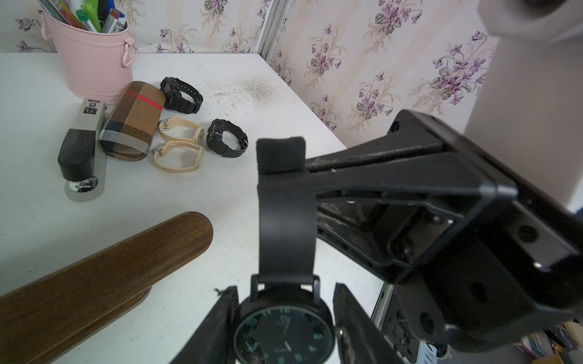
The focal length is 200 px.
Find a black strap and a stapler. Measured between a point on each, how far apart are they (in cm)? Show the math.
Black strap: at (286, 192), depth ≈ 7.4 cm
Stapler: at (82, 158), depth ≈ 24.0 cm
Difference in the image plane ≈ 24.4 cm
Depth difference = 24.0 - 7.4 = 16.6 cm
Straight-line distance = sqrt(difference in the image plane^2 + depth difference^2) = sqrt(24.4^2 + 16.6^2) = 29.5 cm
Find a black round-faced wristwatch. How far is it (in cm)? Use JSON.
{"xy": [284, 332], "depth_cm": 7.6}
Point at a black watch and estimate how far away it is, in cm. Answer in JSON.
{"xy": [171, 86], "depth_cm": 38.2}
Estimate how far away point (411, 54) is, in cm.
53.2
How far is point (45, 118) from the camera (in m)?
0.30
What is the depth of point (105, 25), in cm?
29.9
